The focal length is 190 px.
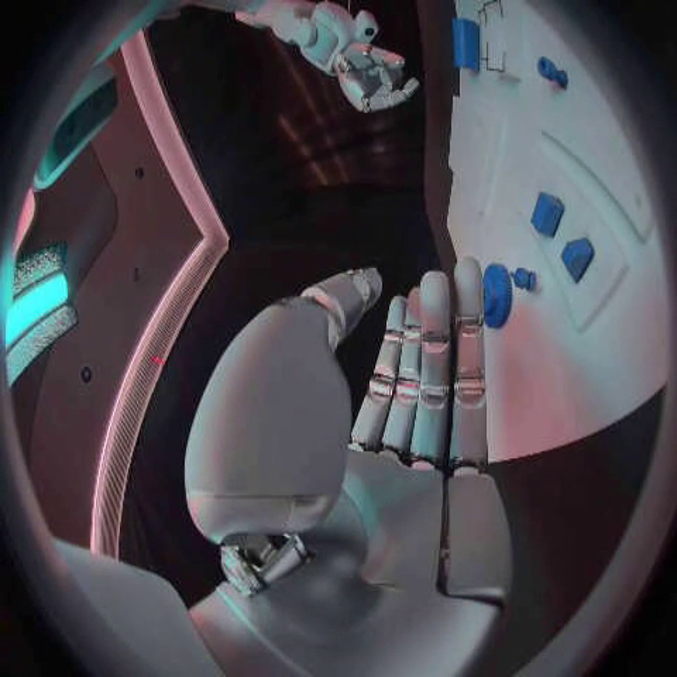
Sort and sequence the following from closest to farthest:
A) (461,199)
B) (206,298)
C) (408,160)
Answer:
1. (461,199)
2. (408,160)
3. (206,298)

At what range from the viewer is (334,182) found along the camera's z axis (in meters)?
1.006

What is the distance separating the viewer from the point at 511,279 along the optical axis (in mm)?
144

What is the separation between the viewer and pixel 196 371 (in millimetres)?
849

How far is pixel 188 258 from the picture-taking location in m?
1.029

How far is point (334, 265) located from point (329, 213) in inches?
15.29

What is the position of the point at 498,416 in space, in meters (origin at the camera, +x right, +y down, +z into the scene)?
(0.187, 0.075, 0.174)

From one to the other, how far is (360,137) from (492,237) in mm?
923

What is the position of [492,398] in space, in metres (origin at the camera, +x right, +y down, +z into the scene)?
(0.190, 0.061, 0.190)

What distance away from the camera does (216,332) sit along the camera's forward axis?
3.022 ft

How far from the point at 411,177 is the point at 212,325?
126.6cm

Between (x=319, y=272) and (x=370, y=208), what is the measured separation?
468mm

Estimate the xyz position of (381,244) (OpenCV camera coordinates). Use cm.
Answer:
(19.5, -36.0, 87.2)

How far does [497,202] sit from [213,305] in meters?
1.285

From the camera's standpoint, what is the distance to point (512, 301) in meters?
0.146

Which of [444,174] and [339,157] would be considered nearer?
[444,174]

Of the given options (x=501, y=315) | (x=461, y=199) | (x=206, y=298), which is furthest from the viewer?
(x=206, y=298)

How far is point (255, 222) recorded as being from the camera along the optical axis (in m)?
1.253

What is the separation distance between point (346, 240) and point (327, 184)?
0.365m

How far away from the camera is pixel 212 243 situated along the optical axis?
113.9 cm

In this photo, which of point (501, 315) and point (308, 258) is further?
point (308, 258)

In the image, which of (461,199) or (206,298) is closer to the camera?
(461,199)

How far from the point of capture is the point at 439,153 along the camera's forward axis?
27.8 cm
